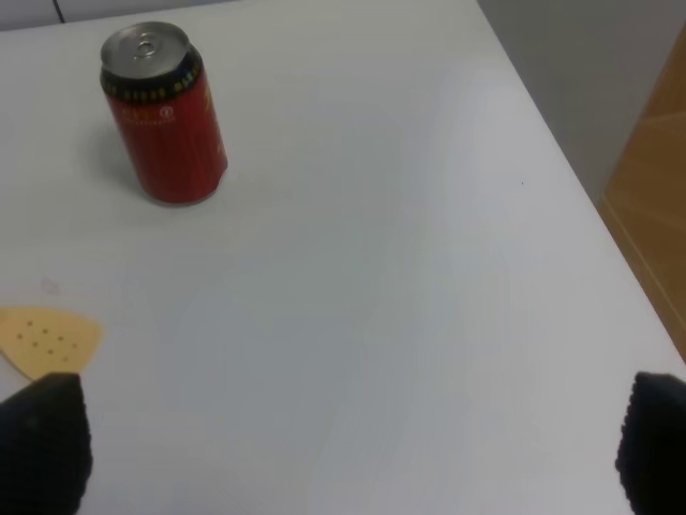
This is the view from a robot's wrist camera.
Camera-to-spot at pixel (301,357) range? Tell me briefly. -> It's 40.9 centimeters away.
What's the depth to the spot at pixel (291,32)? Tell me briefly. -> Roughly 61.0 centimeters from the viewpoint.
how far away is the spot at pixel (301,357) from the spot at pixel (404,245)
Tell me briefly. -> I'd say 11.3 centimeters.
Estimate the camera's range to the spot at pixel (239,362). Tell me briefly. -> Somewhere near 40.7 centimeters.
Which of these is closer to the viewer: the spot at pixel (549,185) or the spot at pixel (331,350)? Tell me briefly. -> The spot at pixel (331,350) is nearer.
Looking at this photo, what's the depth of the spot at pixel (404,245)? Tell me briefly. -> It's roughly 46.3 centimeters from the lens.
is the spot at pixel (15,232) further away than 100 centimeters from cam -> no
